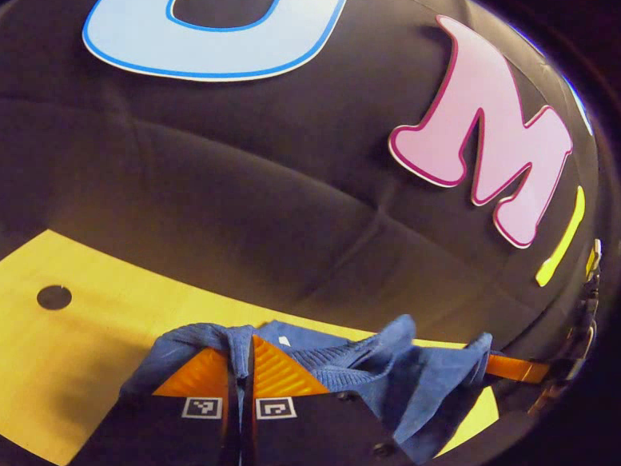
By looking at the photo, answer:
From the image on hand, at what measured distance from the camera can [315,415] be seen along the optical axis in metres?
0.065

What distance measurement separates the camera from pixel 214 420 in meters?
0.055

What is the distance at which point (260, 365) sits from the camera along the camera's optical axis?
100mm

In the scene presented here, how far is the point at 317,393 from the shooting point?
0.269ft

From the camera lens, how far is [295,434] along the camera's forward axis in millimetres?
54

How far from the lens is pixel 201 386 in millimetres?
78

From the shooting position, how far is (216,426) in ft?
0.173

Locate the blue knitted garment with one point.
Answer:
[368, 365]

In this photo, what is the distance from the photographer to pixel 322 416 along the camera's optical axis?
0.064 m

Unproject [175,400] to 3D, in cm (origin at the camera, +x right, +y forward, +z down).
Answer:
(-4.2, 6.1, 6.7)
